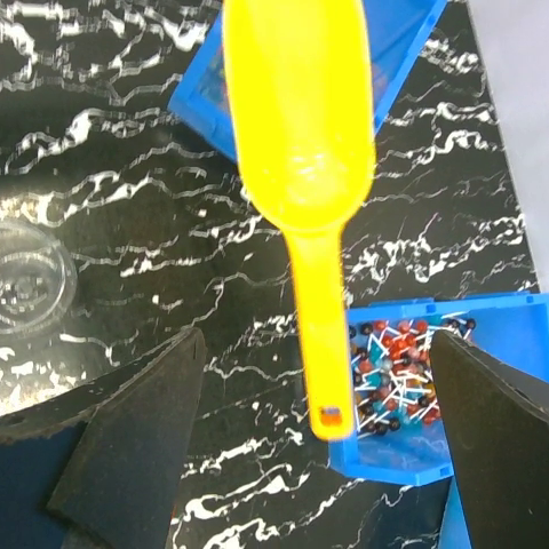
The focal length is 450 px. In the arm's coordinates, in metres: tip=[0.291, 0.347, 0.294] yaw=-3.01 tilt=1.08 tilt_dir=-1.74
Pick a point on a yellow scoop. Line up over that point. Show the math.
Yellow scoop: pixel (297, 54)
Spot straight below the gripper: (165, 340)
Error right in the image ≈ 0.003 m
Error up in the image ≈ 0.116 m
Image right, in the arm's axes = (cos(yaw), sin(yaw)) = (cos(-3.01), sin(-3.01)) = (-0.991, -0.131)
Image up, in the arm's axes = (-sin(yaw), cos(yaw)) = (0.131, -0.991)
Move = error right * image right + error up * image up = 0.003 * (-0.991, -0.131) + 0.116 * (0.131, -0.991) = (0.012, -0.115) m
New position = tip + move = (0.291, 0.347) + (0.012, -0.115) = (0.303, 0.232) m
Distance to move = sqrt(0.012^2 + (-0.115)^2) = 0.116 m
Lined up before moving (within 0.02 m)? 0.116 >= 0.02, so no
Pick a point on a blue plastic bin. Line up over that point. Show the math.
Blue plastic bin: pixel (399, 23)
Spot straight below the gripper: (165, 340)
Error right in the image ≈ 0.214 m
Error up in the image ≈ 0.333 m
Image right, in the arm's axes = (cos(yaw), sin(yaw)) = (cos(-3.01), sin(-3.01)) = (-0.991, -0.131)
Image up, in the arm's axes = (-sin(yaw), cos(yaw)) = (0.131, -0.991)
Move = error right * image right + error up * image up = 0.214 * (-0.991, -0.131) + 0.333 * (0.131, -0.991) = (-0.168, -0.358) m
New position = tip + move = (0.291, 0.347) + (-0.168, -0.358) = (0.123, -0.011) m
Distance to move = sqrt((-0.168)^2 + (-0.358)^2) = 0.395 m
Lined up before moving (within 0.02 m)? 0.395 >= 0.02, so no
